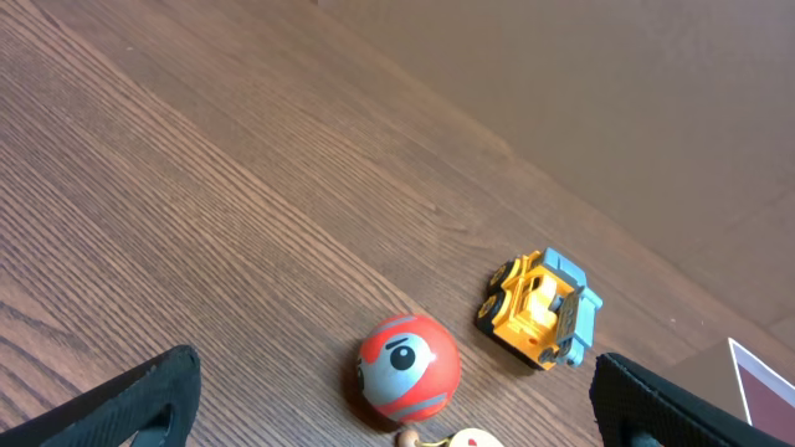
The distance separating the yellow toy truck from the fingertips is 21.1 cm.
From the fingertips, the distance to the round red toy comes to 11.8 cm.
